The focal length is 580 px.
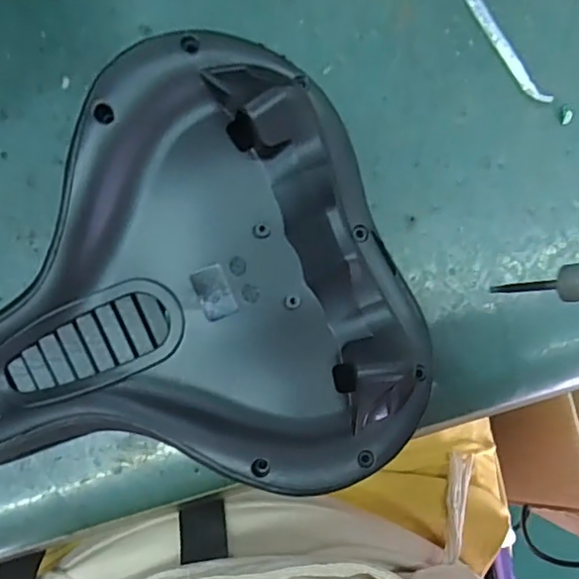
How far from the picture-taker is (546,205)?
12.65 inches

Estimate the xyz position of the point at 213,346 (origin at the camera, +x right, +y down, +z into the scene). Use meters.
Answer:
(-0.031, 0.027, 0.250)

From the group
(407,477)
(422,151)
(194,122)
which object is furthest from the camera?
(407,477)

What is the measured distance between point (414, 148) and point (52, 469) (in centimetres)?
24.8

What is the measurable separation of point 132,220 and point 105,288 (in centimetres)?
2.9

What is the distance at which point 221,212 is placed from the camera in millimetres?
256

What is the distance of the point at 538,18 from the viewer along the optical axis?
0.332 metres

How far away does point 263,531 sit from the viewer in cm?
29.7

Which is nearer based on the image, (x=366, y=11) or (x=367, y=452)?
(x=367, y=452)

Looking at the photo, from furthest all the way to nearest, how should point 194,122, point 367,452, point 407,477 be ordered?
point 407,477
point 194,122
point 367,452

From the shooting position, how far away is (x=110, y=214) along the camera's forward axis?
24.9 centimetres

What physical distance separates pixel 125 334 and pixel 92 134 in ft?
0.253

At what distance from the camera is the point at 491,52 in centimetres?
32.9

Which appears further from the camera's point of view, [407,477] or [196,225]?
[407,477]

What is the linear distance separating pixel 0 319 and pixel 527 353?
25.7 cm

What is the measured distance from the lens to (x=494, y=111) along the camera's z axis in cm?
32.6

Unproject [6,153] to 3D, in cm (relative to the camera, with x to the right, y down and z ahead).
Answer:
(-13.4, -6.0, 31.4)

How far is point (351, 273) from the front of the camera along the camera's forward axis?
0.803ft

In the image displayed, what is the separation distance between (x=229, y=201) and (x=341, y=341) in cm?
7.4

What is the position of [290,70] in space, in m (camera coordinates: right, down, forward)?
(0.003, -0.086, 0.268)

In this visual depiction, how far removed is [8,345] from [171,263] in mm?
77

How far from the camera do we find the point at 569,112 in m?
0.326

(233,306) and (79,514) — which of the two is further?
(79,514)
